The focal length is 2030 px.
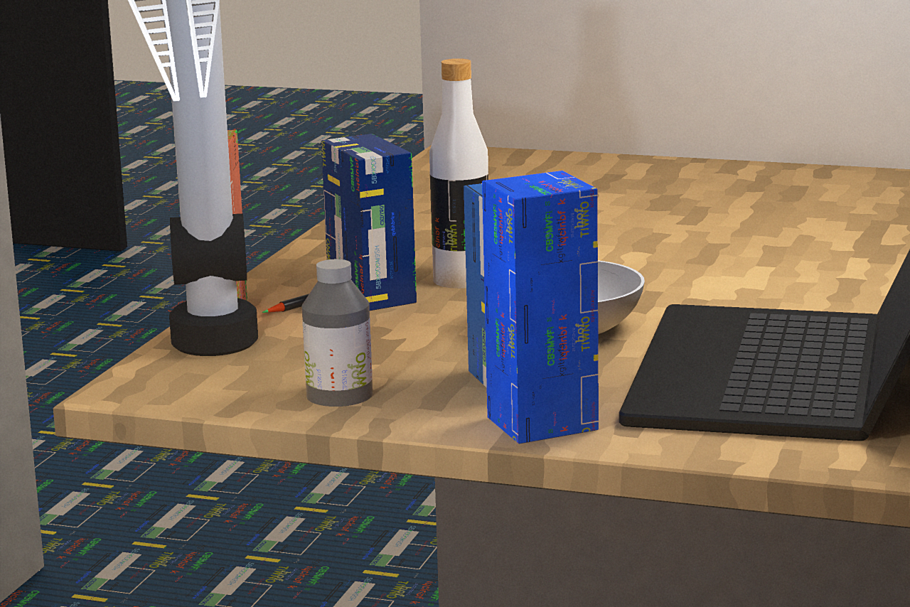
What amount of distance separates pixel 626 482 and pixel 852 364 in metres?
0.29

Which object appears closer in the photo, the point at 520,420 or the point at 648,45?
the point at 520,420

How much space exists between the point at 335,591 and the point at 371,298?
47.44 inches

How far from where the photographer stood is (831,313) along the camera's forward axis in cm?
194.9

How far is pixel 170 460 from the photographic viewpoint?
366.9 cm

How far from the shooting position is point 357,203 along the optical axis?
78.81 inches

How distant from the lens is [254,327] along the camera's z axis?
1.93 meters

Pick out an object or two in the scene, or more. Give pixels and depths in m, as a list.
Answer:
- bottle [453, 172]: 2.057 m

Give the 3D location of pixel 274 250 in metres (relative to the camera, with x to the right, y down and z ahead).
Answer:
(-0.440, -0.129, 4.936)

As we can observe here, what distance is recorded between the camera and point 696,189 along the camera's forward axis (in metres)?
2.45

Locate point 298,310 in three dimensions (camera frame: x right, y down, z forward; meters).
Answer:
(-0.156, 0.007, 2.038)

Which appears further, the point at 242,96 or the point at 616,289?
the point at 242,96

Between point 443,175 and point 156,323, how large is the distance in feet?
8.03

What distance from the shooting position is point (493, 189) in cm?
165.6

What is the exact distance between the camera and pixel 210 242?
6.199ft

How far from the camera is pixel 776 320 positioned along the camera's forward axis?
6.324 ft

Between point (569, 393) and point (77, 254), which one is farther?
point (77, 254)

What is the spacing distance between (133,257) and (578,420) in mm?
3338
